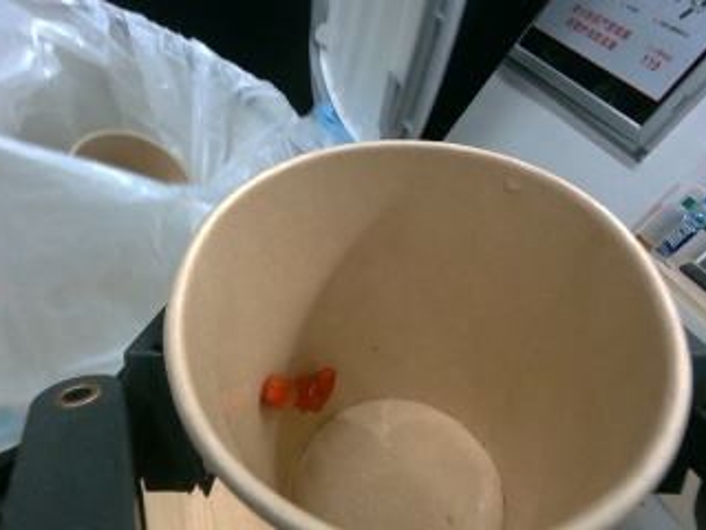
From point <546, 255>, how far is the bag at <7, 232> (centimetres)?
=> That's roughly 17.4 centimetres.
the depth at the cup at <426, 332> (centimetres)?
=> Roughly 13.4 centimetres from the viewpoint.
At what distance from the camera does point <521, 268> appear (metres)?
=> 0.100 metres from the camera.
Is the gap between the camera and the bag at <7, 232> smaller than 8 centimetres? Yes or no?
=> no
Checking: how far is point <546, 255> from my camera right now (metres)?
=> The camera is 0.094 metres from point <546, 255>.
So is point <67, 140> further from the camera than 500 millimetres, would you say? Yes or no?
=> no
